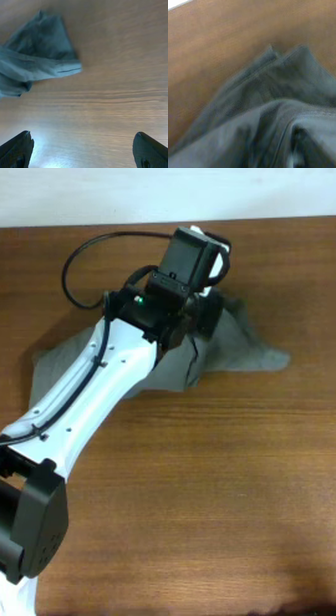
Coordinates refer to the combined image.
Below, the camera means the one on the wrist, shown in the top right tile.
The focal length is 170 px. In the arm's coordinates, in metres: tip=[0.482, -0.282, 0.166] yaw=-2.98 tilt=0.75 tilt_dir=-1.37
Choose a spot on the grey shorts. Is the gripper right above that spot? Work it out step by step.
Grey shorts: at (286, 98)
Going straight down, the gripper lands at: (279, 131)
Error right in the picture ≈ 0.010 m
Error up in the picture ≈ 0.049 m
Picture right, in the arm's axes = (cos(yaw), sin(yaw)) = (cos(-2.98), sin(-2.98)) = (-0.987, -0.161)
Picture up, in the arm's axes = (-sin(yaw), cos(yaw)) = (0.161, -0.987)
Move = error right × picture right + error up × picture up = 0.010 × (-0.987, -0.161) + 0.049 × (0.161, -0.987) = (-0.002, -0.050) m
Goal = tip + move = (0.482, -0.282) + (-0.002, -0.050) = (0.480, -0.332) m
Length of the move = √((-0.002)² + (-0.050)²) = 0.050 m
Lined up (within 0.02 m)? 0.050 ≥ 0.02, so no
